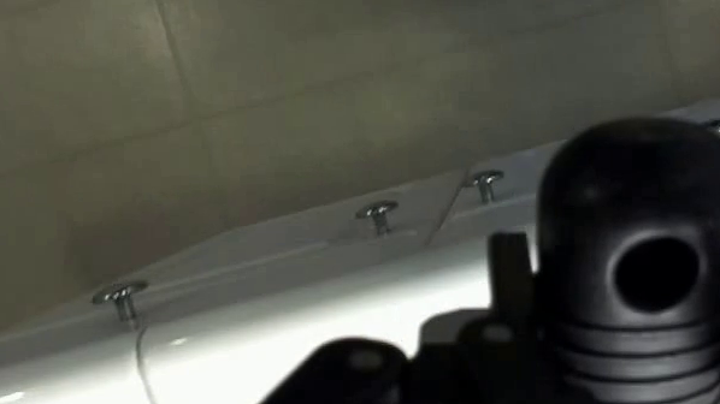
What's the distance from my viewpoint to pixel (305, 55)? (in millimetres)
1316 mm.
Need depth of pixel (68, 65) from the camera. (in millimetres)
1376 mm.
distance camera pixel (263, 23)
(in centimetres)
132.1 cm.
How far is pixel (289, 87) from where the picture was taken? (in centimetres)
132.7 cm.
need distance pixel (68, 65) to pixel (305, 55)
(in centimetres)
35.8 cm.
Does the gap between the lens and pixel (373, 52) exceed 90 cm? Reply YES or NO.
YES.
